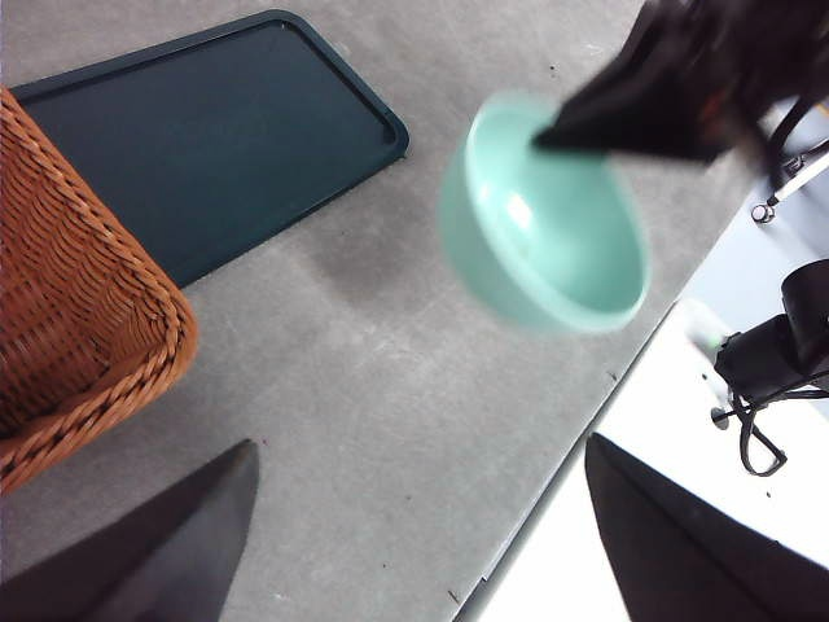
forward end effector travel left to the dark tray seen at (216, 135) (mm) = 326
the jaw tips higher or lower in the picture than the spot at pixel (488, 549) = higher
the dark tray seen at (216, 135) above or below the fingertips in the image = above
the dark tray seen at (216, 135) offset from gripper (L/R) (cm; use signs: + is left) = 14.7
